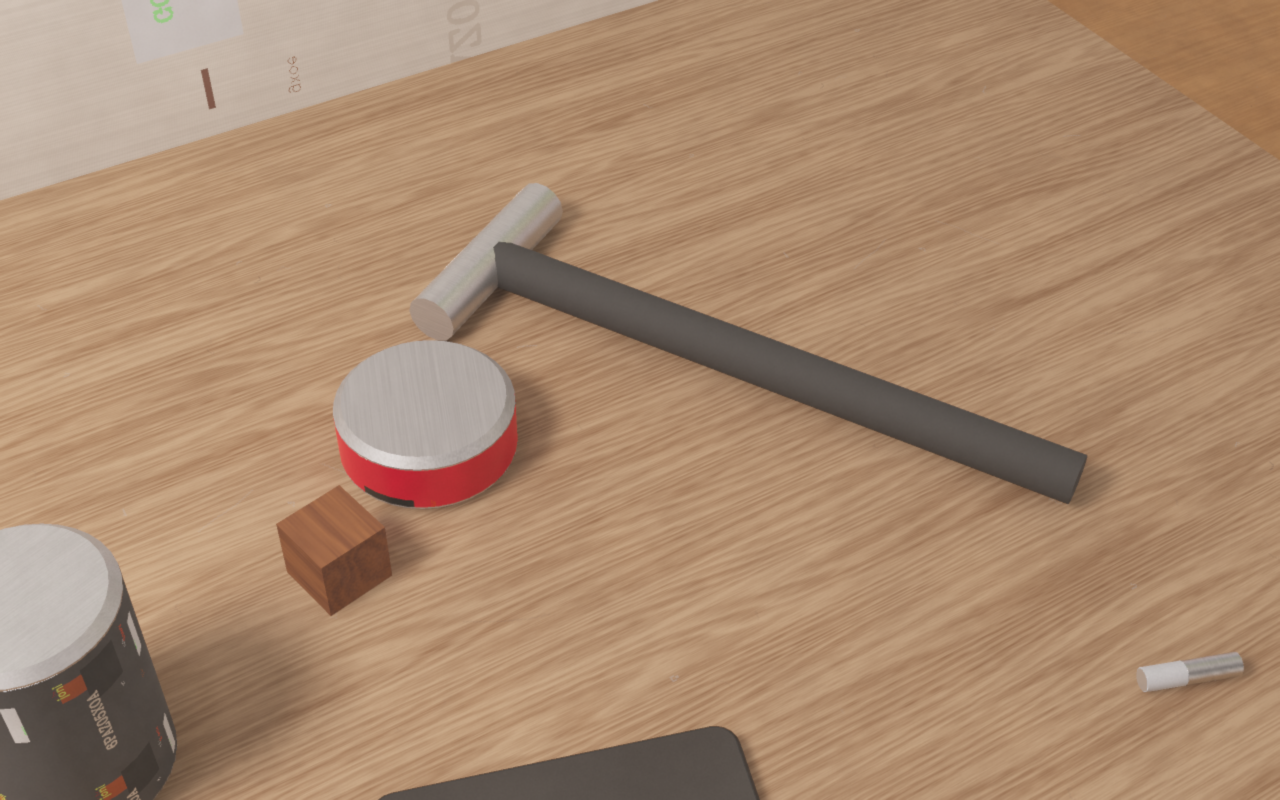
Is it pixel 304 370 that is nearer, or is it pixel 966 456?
pixel 966 456

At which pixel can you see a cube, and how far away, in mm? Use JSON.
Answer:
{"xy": [335, 549], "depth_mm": 670}

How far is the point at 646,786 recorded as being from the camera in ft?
2.035

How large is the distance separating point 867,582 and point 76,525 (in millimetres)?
362

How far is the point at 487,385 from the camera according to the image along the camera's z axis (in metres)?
0.740

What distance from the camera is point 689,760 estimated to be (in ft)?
2.063

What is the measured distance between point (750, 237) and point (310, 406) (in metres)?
0.263

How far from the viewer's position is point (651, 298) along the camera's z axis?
0.800 metres

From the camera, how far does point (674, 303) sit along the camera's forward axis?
2.625ft

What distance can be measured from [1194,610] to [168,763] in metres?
0.442

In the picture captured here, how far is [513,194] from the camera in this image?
35.41 inches

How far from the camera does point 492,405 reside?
2.396 ft

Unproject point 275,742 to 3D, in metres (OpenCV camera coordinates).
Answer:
(-0.149, 0.140, 0.641)

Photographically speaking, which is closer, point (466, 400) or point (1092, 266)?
point (466, 400)

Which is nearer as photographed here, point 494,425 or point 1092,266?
point 494,425

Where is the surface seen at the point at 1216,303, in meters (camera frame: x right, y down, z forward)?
(0.309, -0.052, 0.843)

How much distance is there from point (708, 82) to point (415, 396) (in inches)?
13.79

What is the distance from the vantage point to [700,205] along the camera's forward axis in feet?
2.937

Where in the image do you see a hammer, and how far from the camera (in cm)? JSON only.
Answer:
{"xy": [727, 349], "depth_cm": 77.9}
